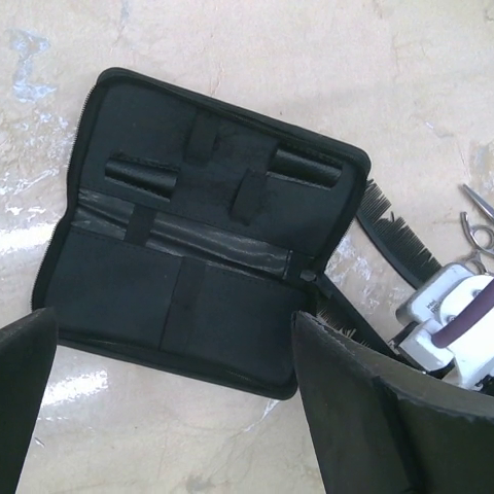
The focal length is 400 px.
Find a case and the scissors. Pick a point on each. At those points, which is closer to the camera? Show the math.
Case: at (212, 208), depth ≈ 32.4 cm
Scissors: at (482, 247), depth ≈ 36.7 cm
Depths: 32.4 < 36.7
Answer: case
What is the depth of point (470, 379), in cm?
19.1
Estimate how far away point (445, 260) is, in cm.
36.4
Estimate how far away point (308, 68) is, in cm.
34.5
